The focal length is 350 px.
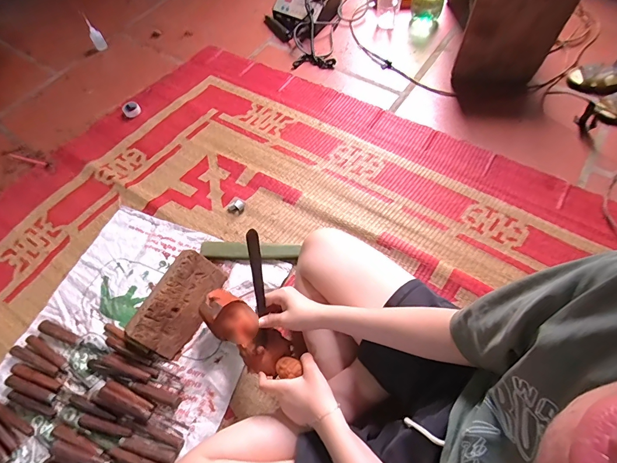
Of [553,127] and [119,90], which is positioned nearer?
[553,127]

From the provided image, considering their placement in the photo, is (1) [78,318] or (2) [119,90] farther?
(2) [119,90]

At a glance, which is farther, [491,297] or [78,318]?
[78,318]

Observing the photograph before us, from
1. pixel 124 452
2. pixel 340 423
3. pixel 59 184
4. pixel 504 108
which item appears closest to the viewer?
pixel 340 423

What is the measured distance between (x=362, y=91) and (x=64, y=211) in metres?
0.891

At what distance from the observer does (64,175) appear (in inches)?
38.63

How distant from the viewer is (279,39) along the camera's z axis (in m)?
1.174

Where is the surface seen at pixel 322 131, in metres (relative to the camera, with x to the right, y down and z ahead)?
(0.039, -0.284, 1.008)

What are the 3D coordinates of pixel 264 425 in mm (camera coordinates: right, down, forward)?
(-67, 297, 540)

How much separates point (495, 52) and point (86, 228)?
1120mm

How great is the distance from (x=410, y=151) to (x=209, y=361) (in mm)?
721

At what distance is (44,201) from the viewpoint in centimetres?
93.9

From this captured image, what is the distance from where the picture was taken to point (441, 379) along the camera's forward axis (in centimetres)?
52.1

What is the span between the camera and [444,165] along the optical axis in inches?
37.17

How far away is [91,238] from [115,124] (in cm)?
38.2

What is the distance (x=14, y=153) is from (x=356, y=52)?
3.480 ft

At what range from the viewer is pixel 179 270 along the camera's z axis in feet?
2.452

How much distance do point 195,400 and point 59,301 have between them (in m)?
0.398

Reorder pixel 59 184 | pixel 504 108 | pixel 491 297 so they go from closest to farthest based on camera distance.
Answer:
pixel 491 297 → pixel 59 184 → pixel 504 108

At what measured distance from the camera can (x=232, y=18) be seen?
49.69 inches

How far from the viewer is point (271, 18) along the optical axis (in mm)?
1213

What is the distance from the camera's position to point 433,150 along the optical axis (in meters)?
0.959

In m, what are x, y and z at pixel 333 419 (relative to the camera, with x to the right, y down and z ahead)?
(0.036, 0.263, 0.496)
